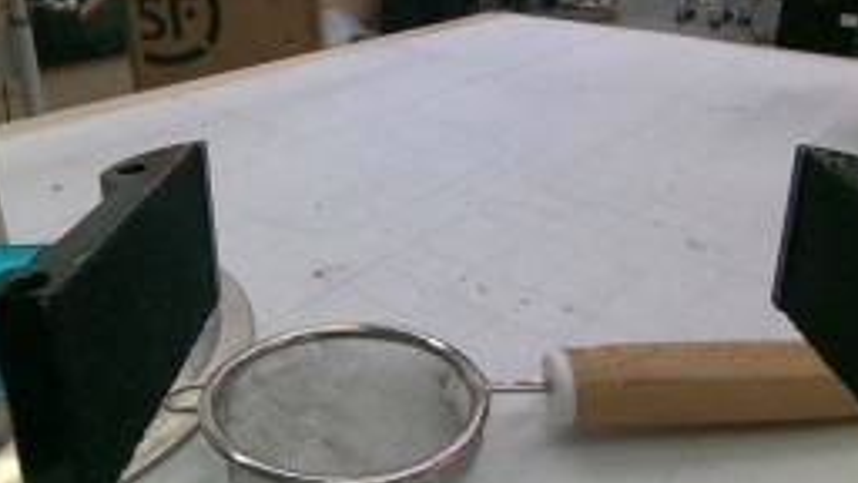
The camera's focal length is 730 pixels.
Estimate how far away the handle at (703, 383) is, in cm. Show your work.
True size ≈ 2.0 cm
Edges: (703, 343), (703, 424)
Size in the image = 424 − 343 = 81 px
Depth = focal length × true size ÷ size in the image = 730 × 2.0 ÷ 81 = 18.0 cm
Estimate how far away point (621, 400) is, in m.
0.178
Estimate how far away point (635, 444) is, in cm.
18.1
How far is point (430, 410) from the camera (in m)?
0.191
